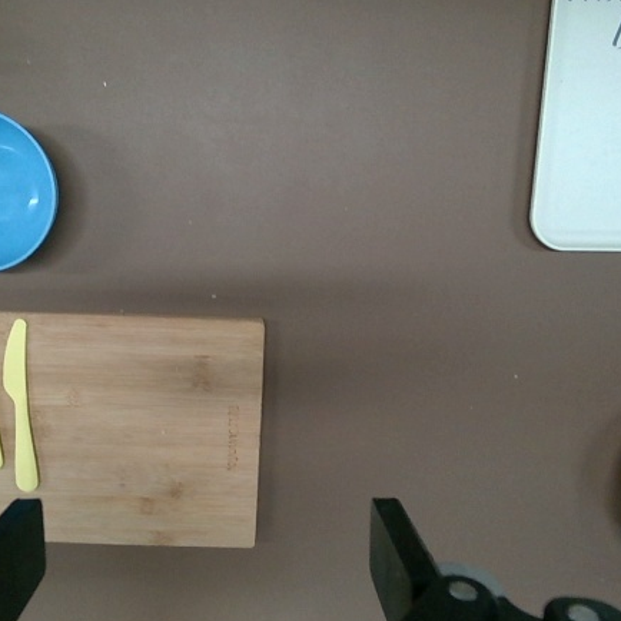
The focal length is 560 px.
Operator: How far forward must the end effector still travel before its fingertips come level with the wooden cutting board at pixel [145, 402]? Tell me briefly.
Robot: Roughly 36.5 centimetres.
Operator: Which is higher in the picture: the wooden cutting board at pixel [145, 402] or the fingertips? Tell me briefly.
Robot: In the picture, the wooden cutting board at pixel [145, 402] appears higher than the fingertips.
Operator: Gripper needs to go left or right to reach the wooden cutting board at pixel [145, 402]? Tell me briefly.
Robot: Should be left.
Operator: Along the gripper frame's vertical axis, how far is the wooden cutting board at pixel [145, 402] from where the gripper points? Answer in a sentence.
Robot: It's 6.8 centimetres down.
